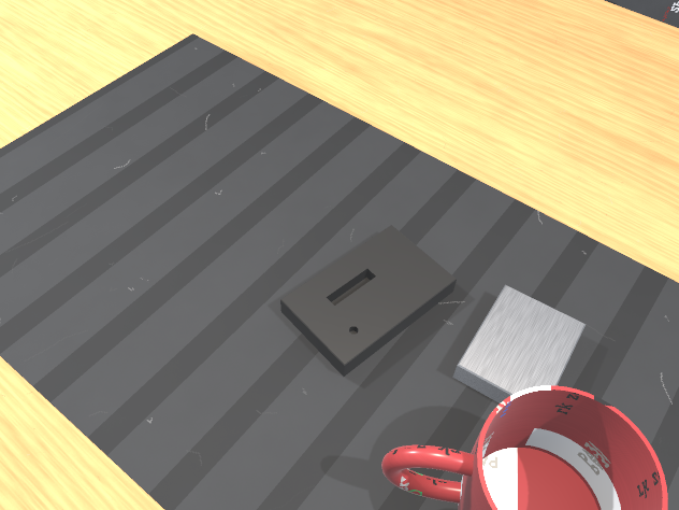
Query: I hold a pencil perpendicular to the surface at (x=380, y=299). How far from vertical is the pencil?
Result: 0 degrees.
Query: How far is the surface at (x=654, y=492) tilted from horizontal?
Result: 90 degrees.
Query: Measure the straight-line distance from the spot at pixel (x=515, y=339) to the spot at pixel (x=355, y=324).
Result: 9cm.
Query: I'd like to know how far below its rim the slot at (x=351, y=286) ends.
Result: 1cm.
